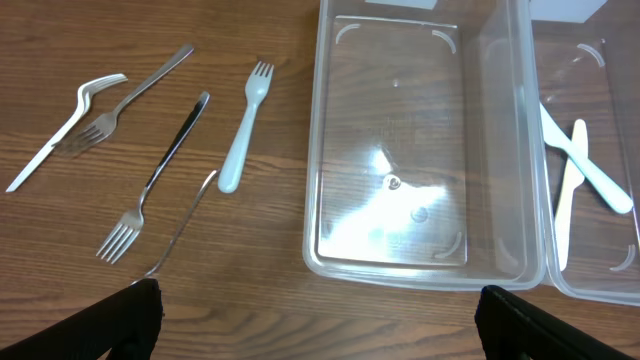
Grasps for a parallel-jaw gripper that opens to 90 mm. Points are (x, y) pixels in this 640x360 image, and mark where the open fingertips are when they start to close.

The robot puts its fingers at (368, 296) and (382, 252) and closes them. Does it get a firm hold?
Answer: Yes

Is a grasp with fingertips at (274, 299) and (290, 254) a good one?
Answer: No

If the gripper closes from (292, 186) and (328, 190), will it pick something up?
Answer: Yes

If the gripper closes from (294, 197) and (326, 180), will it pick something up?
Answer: No

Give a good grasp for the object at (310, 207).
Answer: [[297, 205], [323, 208]]

